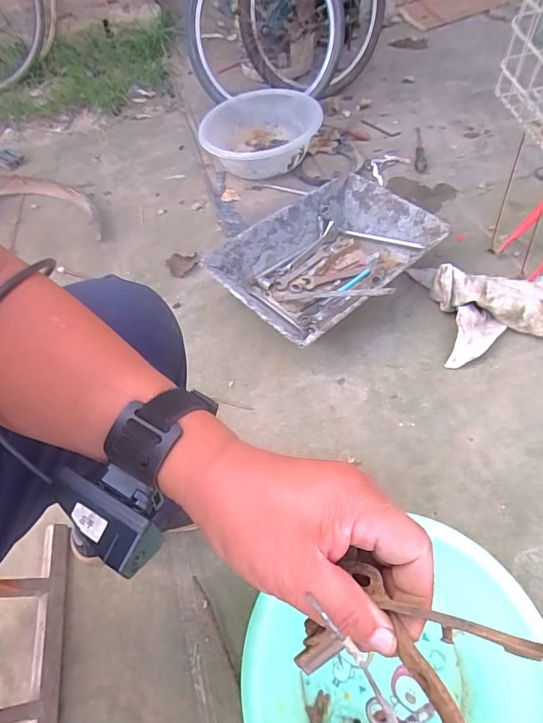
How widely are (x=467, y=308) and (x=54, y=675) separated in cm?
91.3

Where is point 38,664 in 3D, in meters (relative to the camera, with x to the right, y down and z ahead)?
(-0.320, 0.417, 0.583)

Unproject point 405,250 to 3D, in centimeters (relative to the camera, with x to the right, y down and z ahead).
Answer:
(30.0, -24.9, 95.0)

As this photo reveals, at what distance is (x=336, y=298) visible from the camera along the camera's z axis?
2.926 feet

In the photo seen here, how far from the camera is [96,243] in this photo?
1.118 meters

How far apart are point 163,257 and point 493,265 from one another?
2.536 ft

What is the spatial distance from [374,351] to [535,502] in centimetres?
37.7

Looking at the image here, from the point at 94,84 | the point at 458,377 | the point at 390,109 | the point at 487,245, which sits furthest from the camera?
the point at 94,84

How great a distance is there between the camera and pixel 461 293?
32.98 inches

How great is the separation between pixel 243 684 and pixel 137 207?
3.656 ft

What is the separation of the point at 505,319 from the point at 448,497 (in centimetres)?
36.8

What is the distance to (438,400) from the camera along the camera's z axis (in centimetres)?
79.0

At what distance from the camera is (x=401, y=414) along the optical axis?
78.3 cm

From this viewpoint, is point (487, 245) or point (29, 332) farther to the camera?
point (487, 245)

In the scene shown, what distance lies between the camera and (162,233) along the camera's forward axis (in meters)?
1.132

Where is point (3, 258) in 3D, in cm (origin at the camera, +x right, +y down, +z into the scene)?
(-17.9, -6.9, 28.2)

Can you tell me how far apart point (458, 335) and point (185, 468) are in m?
0.740

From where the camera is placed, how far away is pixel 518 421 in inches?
29.65

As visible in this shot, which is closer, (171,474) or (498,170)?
(171,474)

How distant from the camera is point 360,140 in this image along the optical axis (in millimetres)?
1204

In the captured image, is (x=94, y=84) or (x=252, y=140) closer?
(x=252, y=140)

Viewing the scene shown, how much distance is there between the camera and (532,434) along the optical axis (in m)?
0.740

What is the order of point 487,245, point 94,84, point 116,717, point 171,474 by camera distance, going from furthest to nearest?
point 94,84 > point 487,245 > point 116,717 > point 171,474
